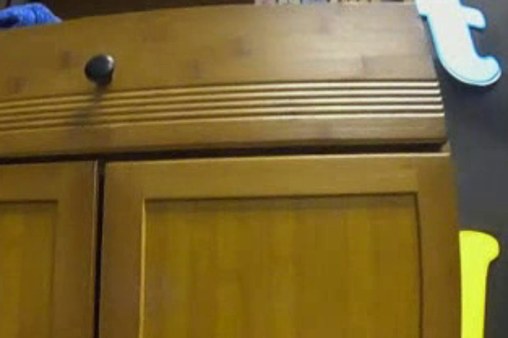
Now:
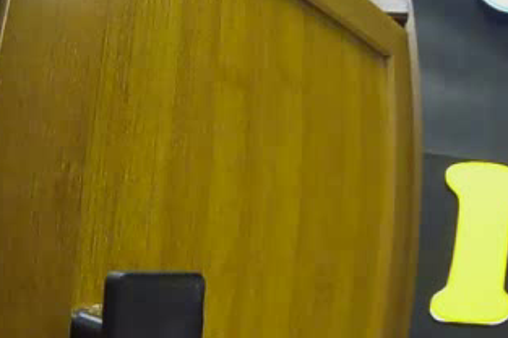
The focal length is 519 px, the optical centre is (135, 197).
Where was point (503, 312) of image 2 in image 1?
out of view
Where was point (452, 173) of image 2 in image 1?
hidden
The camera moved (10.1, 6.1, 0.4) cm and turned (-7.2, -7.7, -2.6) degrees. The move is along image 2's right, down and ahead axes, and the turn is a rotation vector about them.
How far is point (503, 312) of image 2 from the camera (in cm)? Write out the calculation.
Same point in image 1: out of view, so can't triangulate
Estimated depth: about 68.2 cm
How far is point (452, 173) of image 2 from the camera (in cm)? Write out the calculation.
Same point in image 1: hidden, so can't triangulate
Estimated depth: about 72.6 cm
